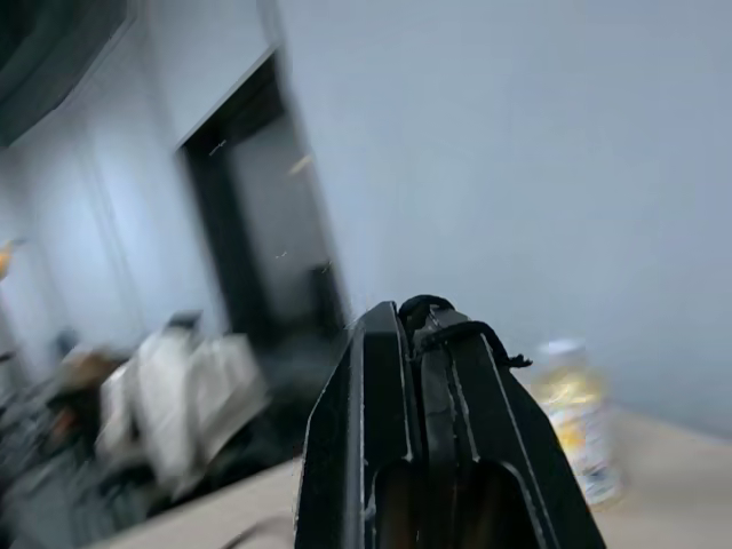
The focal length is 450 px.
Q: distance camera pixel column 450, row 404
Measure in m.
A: roughly 0.064 metres
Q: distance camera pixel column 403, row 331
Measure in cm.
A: roughly 8.0 centimetres
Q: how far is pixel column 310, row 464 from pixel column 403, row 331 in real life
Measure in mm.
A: roughly 28 millimetres
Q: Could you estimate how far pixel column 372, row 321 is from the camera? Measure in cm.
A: roughly 8.2 centimetres
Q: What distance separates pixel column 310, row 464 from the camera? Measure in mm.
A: roughly 61 millimetres
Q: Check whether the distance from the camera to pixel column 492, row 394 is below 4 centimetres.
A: no
